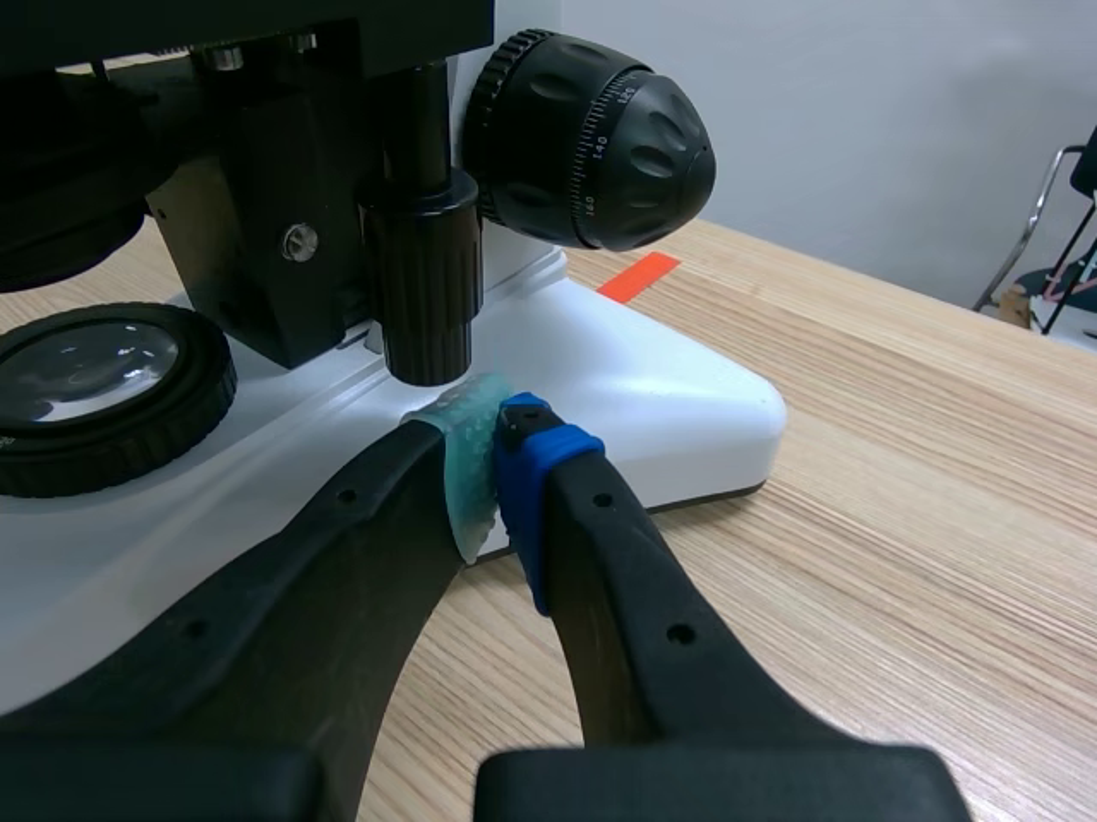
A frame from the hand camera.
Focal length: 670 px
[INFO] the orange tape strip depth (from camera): 386 mm.
